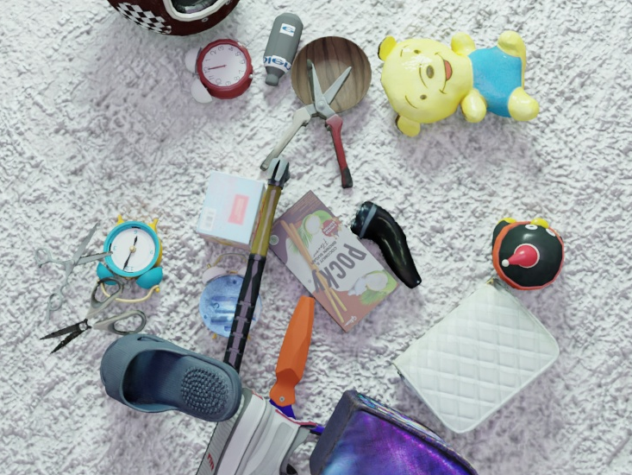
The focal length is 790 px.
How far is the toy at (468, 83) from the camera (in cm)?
114.2
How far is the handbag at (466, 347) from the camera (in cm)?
108.5
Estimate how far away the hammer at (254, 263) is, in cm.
107.2
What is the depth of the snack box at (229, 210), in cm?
113.7
